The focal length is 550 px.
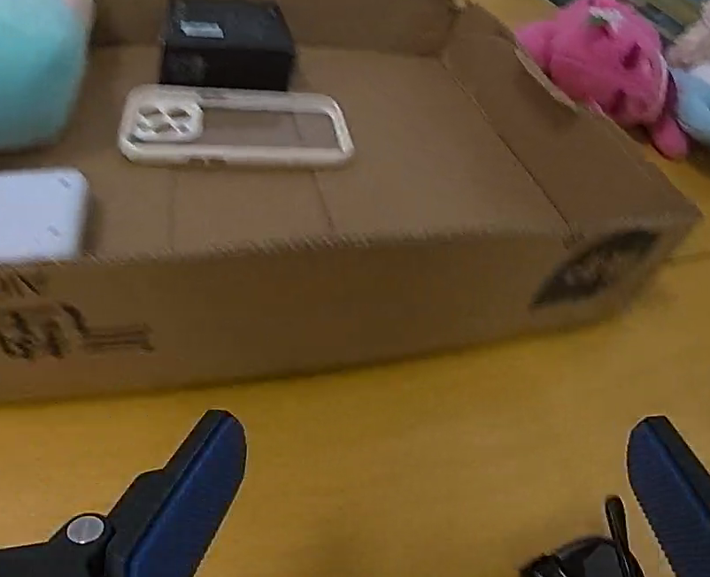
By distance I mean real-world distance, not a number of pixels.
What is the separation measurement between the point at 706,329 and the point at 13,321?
0.384 metres

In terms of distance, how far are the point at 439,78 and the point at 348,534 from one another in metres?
0.400

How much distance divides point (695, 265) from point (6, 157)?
1.600 feet

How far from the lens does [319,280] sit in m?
0.179

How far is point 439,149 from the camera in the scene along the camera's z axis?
378 mm

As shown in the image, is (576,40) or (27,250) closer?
(27,250)

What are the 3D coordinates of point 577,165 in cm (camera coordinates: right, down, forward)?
(14.9, -8.4, 33.9)

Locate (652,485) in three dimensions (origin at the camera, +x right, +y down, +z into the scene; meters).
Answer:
(0.055, 0.039, 0.087)

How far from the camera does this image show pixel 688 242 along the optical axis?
380 mm

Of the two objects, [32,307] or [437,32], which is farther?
[437,32]

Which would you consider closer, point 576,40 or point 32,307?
point 32,307

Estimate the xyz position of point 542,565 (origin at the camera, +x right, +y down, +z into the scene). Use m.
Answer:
(0.068, 0.107, 0.180)

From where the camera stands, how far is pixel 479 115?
0.431m

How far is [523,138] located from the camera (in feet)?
1.275

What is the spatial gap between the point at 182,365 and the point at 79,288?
58mm

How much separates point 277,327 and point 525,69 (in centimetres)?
30.5

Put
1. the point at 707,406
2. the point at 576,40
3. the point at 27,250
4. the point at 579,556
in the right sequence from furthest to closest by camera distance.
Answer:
the point at 576,40
the point at 707,406
the point at 27,250
the point at 579,556

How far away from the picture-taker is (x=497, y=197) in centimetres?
35.0

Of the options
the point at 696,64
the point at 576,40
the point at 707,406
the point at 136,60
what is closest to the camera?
the point at 707,406

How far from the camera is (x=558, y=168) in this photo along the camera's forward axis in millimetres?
356

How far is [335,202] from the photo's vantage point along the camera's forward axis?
311 mm

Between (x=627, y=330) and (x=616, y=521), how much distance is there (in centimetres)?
14.5

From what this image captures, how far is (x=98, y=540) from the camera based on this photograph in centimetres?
7.0
